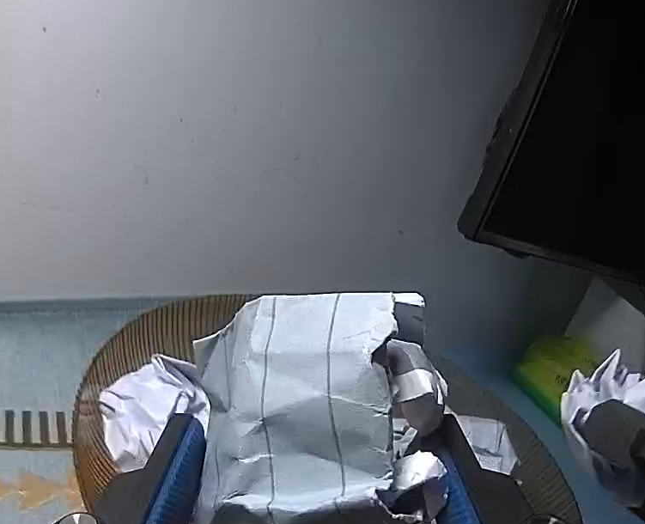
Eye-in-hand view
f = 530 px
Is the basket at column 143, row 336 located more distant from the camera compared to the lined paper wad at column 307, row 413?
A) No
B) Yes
B)

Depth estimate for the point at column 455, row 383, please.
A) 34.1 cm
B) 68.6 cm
A)

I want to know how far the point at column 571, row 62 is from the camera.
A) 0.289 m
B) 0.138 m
A)

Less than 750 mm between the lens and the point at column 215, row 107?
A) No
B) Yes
B)

